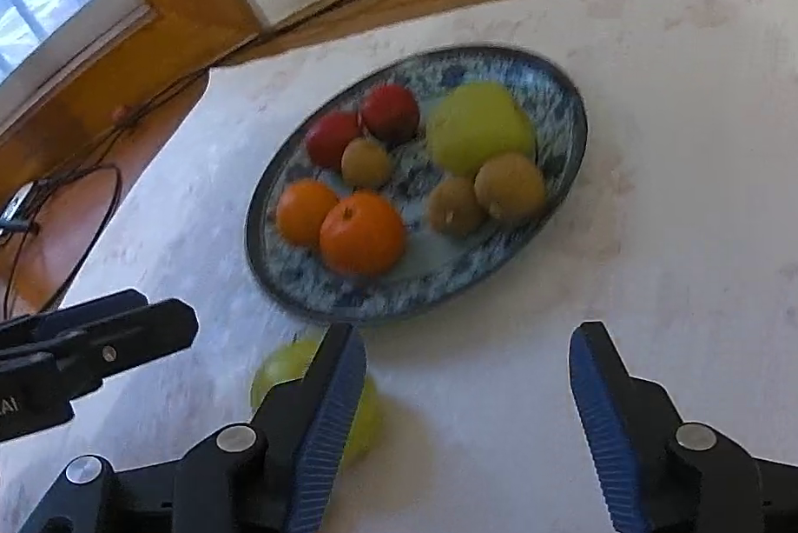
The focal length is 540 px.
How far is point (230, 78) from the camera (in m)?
0.464
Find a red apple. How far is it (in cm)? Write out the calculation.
Location: (389, 110)
Edges: (380, 84), (400, 143)
Apparent size = √((400 - 380)² + (143 - 84)²) = 62 px
Actual size ≈ 3.3 cm
Depth = focal length · actual size / apparent size = 540 · 3.3 / 62 = 28.7 cm
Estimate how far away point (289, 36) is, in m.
0.494
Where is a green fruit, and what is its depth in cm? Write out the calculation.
Location: (476, 122)
Edges: (427, 144), (523, 112)
Apparent size = √((523 - 427)² + (144 - 112)²) = 101 px
Actual size ≈ 4.1 cm
Depth = focal length · actual size / apparent size = 540 · 4.1 / 101 = 21.9 cm
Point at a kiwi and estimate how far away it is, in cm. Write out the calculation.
Location: (510, 189)
Edges: (494, 157), (525, 219)
Apparent size = √((525 - 494)² + (219 - 157)²) = 69 px
Actual size ≈ 2.6 cm
Depth = focal length · actual size / apparent size = 540 · 2.6 / 69 = 20.3 cm
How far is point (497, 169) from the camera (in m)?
0.203
